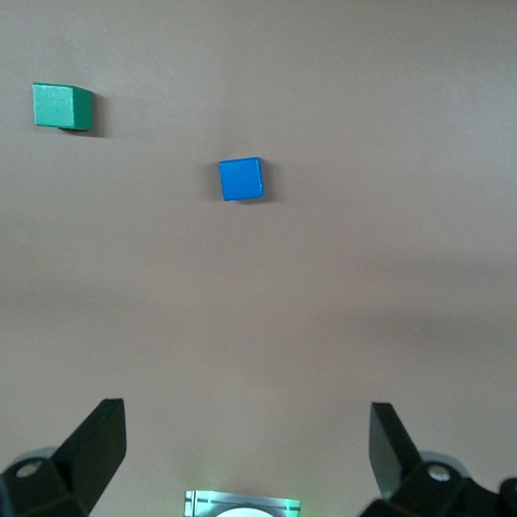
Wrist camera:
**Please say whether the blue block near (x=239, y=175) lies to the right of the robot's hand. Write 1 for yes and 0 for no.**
0

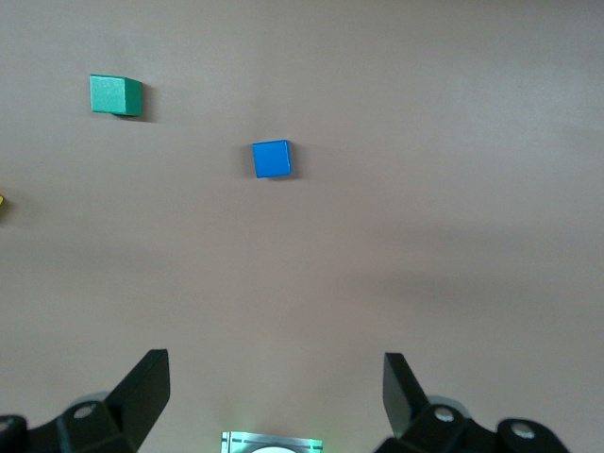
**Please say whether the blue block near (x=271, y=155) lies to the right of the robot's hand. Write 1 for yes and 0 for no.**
0

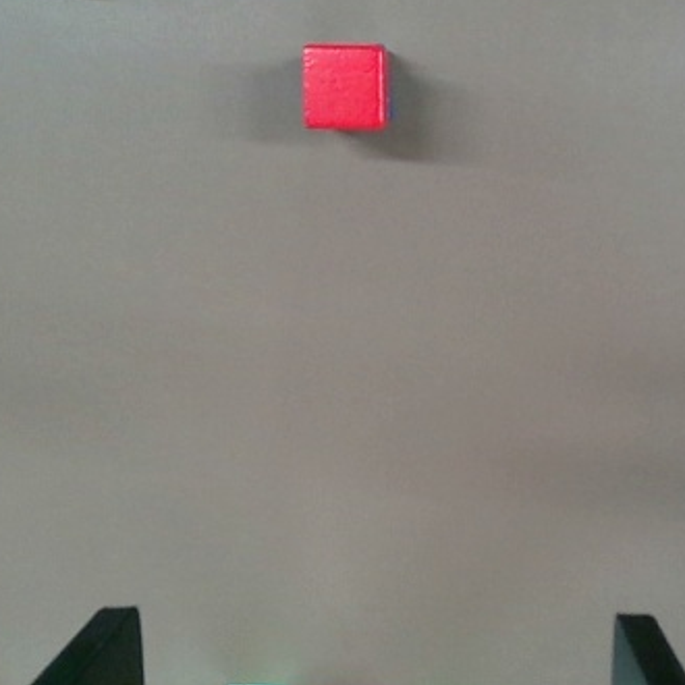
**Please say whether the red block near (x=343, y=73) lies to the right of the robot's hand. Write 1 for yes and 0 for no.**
0

